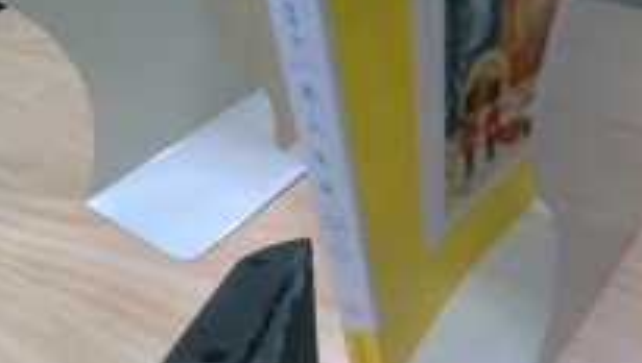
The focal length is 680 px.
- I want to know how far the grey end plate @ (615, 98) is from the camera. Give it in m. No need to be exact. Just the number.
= 0.21
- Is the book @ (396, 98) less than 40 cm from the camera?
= yes
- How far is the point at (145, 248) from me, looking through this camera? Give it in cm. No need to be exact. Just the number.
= 35
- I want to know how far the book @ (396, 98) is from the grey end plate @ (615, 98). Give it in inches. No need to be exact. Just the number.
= 3
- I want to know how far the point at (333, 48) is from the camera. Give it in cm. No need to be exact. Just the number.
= 17
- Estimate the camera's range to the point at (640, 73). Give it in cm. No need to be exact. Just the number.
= 22
